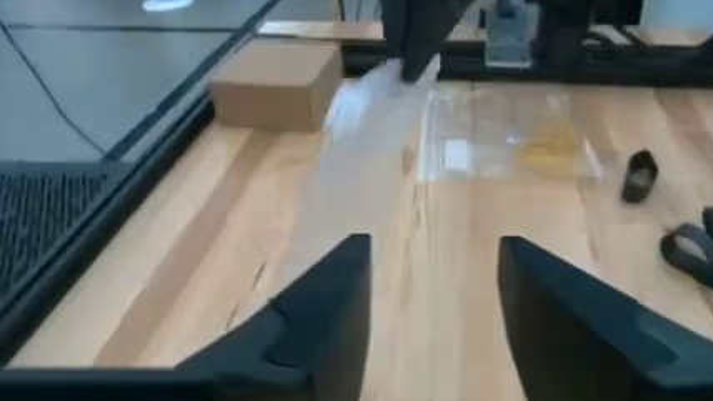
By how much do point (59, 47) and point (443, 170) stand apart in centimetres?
301.7

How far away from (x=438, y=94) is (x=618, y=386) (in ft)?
1.768

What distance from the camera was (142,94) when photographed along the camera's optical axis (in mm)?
2368

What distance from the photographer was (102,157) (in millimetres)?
1990

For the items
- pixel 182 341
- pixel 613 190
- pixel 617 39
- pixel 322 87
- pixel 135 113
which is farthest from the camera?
pixel 135 113

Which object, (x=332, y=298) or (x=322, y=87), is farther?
(x=322, y=87)

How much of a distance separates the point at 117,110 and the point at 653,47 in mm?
2139

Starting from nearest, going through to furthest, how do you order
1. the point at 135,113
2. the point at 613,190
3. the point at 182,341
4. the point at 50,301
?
1. the point at 182,341
2. the point at 50,301
3. the point at 613,190
4. the point at 135,113

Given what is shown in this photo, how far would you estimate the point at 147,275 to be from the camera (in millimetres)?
397

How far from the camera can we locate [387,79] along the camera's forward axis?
0.227 metres

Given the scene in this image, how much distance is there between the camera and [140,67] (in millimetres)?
2601

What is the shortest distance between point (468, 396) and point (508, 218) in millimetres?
156

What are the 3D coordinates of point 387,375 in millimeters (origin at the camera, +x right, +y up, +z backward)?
(18, -100, -315)

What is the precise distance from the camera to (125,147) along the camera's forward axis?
6.642ft

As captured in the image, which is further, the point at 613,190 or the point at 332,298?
the point at 613,190

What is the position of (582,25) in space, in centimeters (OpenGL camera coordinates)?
(23.8, 18.5, -54.5)

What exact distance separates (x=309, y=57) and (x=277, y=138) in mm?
98

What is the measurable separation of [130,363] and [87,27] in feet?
10.807

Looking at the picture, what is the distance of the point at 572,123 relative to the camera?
0.511m

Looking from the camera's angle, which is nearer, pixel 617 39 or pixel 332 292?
pixel 332 292

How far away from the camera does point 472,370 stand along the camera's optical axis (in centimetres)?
31.2

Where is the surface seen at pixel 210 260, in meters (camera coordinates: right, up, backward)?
(-0.106, -0.043, -0.404)

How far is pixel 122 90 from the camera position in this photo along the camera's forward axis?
7.918 ft
